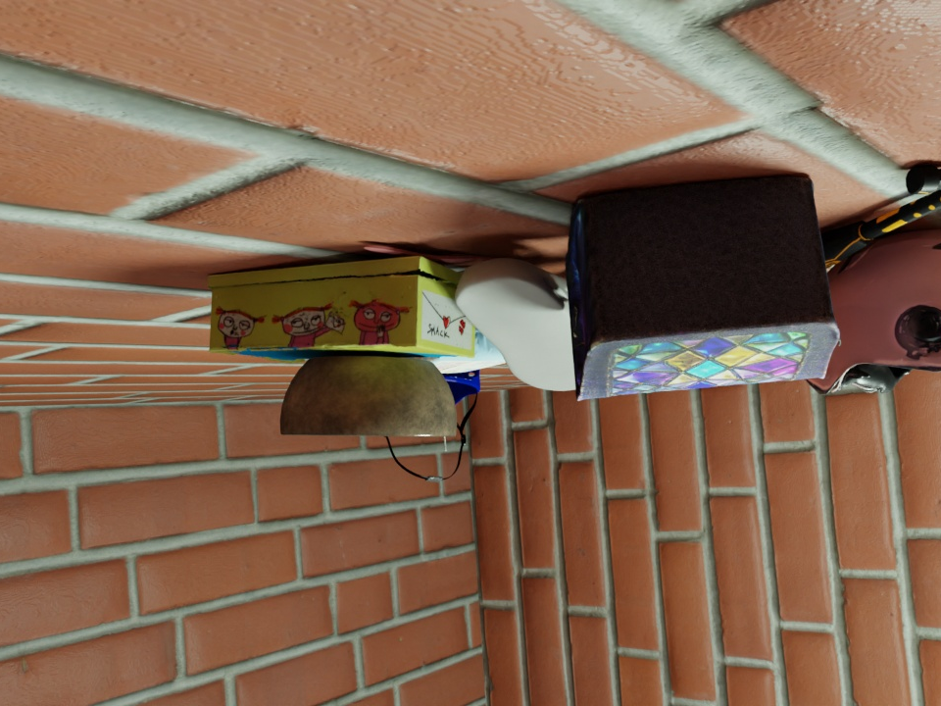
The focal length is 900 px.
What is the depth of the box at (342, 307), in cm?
83.0
